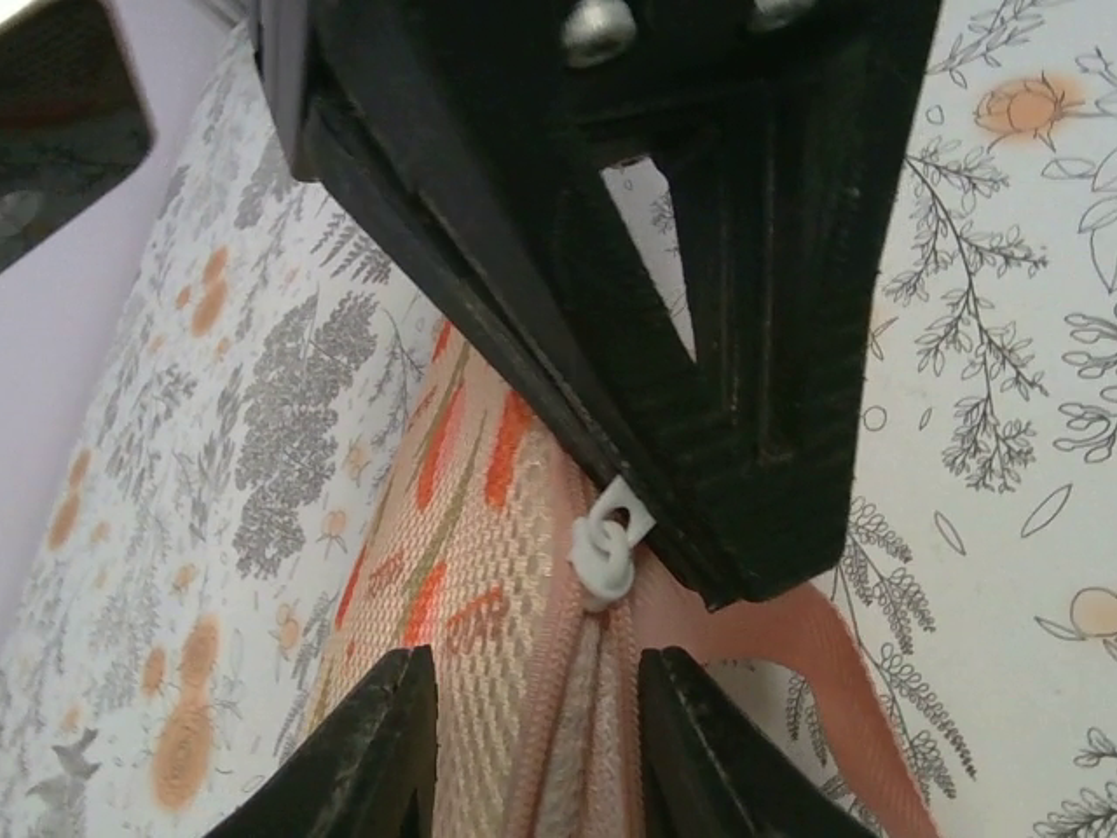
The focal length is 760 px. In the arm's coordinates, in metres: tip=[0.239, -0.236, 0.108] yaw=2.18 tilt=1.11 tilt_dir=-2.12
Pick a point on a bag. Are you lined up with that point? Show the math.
Bag: pixel (503, 575)
Going straight down, the gripper lands at: (534, 690)
Offset right in the picture ≈ 0.001 m
Offset up in the picture ≈ 0.013 m
Picture right, in the arm's axes = (cos(yaw), sin(yaw)) = (cos(2.18), sin(2.18)) = (-0.572, 0.820)
Picture up, in the arm's axes = (-sin(yaw), cos(yaw)) = (-0.820, -0.572)
Move = offset right * picture right + offset up * picture up = 0.001 * (-0.572, 0.820) + 0.013 * (-0.820, -0.572) = (-0.011, -0.007) m
Goal = tip + move = (0.239, -0.236) + (-0.011, -0.007) = (0.228, -0.243) m
Length of the move = sqrt((-0.011)^2 + (-0.007)^2) = 0.013 m
Lined up (within 0.02 m)? 0.013 < 0.02, so yes
